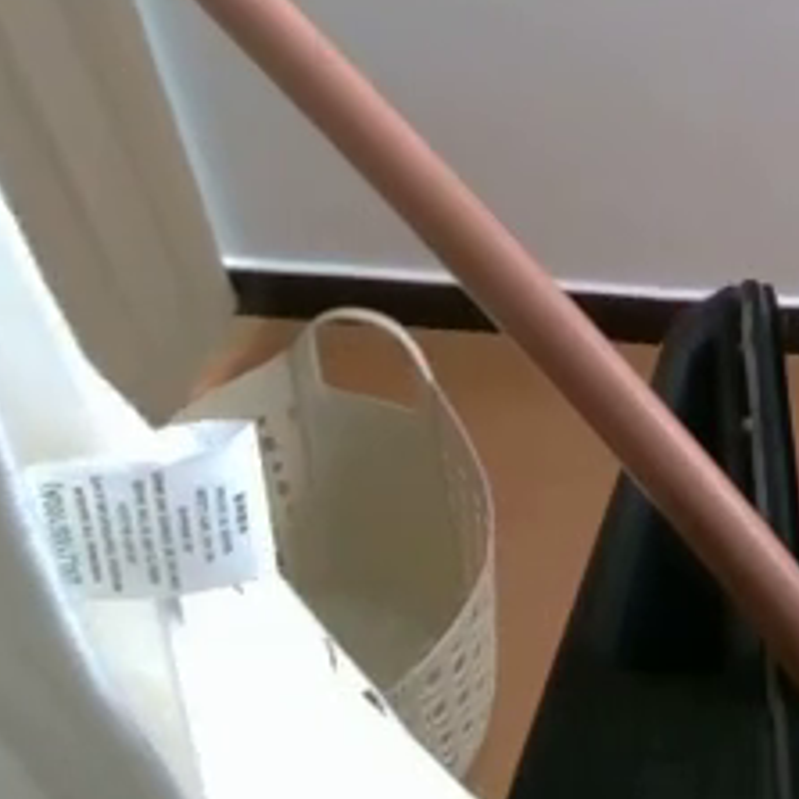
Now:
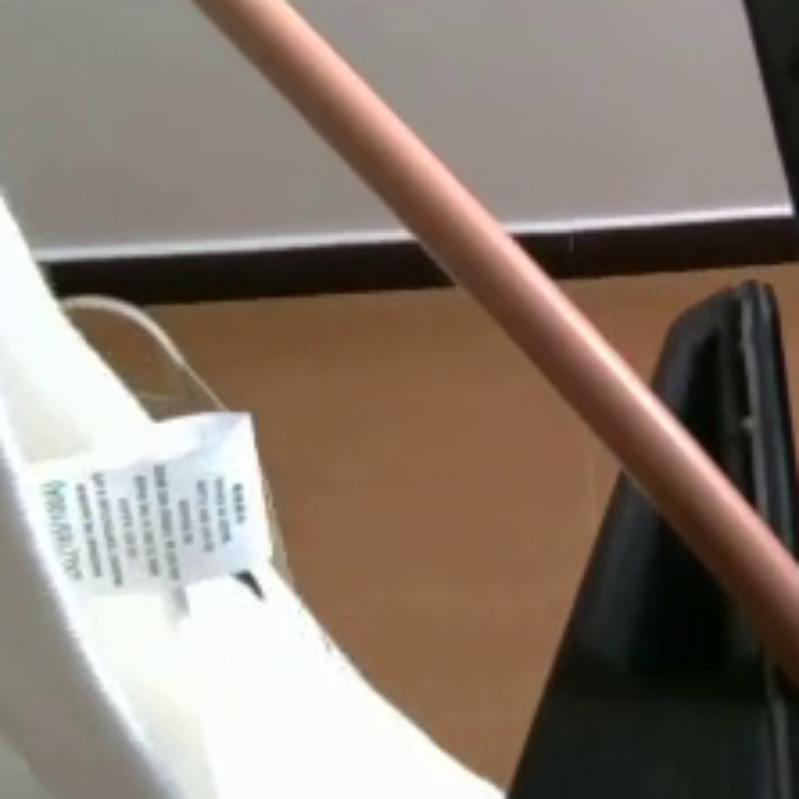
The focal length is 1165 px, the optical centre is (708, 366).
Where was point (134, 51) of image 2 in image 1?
[426, 104]
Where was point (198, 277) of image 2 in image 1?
[443, 312]
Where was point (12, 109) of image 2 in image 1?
[314, 143]
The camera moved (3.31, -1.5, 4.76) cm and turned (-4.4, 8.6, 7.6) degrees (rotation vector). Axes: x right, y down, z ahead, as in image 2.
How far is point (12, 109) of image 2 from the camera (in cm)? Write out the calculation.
Match in image 1: (314, 143)
Lens distortion: too large to triangulate
Depth by eye ≈ 123.3 cm
